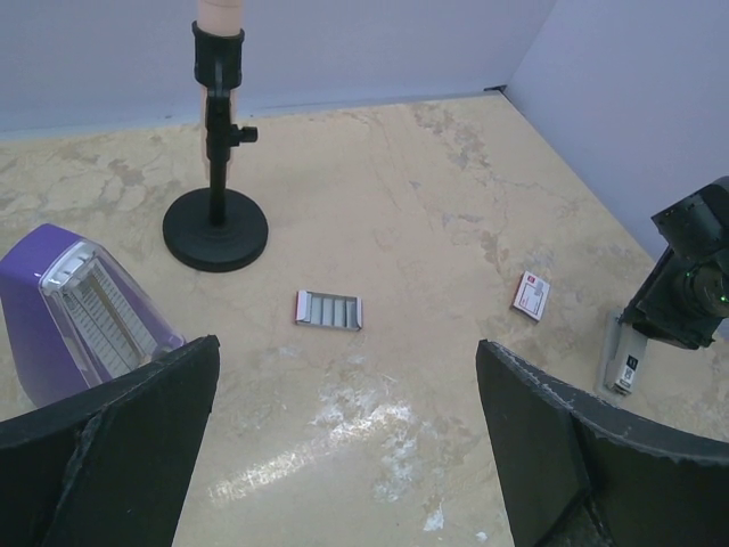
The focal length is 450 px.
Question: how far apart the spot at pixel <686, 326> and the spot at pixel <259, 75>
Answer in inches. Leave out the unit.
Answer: 24.7

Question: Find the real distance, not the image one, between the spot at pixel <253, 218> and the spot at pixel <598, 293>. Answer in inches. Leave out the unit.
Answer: 19.3

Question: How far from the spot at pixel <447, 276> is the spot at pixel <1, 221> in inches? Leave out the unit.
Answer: 19.4

